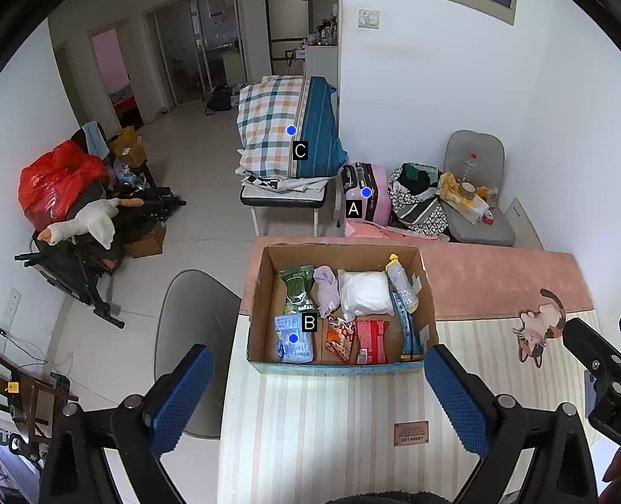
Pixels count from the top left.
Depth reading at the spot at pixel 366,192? 116.8 cm
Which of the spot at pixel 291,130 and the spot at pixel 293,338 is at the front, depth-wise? The spot at pixel 293,338
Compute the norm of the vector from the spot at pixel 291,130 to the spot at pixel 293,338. 100.6 cm
